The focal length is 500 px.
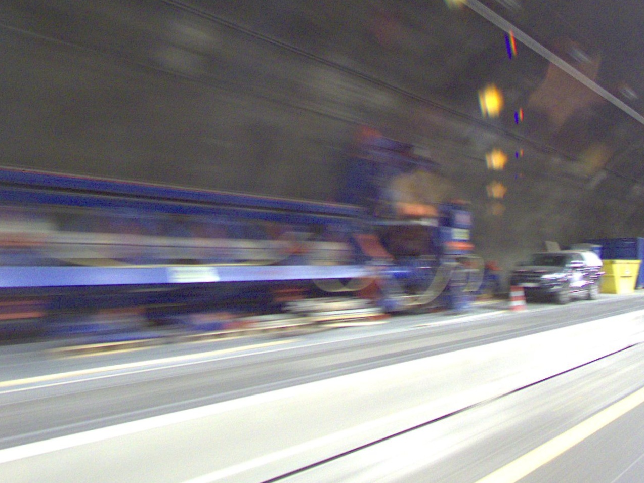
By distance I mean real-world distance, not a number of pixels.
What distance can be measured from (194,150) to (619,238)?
1031 inches

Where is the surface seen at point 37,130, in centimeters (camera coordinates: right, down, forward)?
(-519, -196, 870)

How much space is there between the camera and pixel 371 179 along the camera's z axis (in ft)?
46.5

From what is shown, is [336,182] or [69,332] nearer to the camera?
[69,332]

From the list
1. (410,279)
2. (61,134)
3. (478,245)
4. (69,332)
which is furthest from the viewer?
(478,245)

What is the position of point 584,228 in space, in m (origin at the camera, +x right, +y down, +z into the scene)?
(14.48, -0.66, 29.89)

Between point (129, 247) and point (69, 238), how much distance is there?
1.07m

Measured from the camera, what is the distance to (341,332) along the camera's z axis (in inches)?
392

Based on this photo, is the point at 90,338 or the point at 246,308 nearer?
the point at 90,338

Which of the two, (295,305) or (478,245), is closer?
(295,305)

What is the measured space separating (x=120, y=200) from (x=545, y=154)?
18390 mm

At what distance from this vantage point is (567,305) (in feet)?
56.6

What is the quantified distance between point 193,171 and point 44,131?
3332mm

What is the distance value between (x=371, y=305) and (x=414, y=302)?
110 centimetres

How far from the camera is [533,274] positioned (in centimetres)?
1797

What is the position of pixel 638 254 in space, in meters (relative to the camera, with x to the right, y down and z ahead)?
(16.56, 0.68, 28.69)

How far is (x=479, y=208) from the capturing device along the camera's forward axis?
69.2ft

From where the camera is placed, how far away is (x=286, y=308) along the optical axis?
12221 millimetres

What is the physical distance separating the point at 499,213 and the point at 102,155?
17.5m

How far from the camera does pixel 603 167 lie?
26008 mm

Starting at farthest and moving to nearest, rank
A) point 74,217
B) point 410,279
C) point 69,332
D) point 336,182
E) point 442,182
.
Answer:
point 442,182
point 336,182
point 410,279
point 74,217
point 69,332

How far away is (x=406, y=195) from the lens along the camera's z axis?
14.2 meters

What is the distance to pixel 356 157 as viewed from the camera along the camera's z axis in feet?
45.0
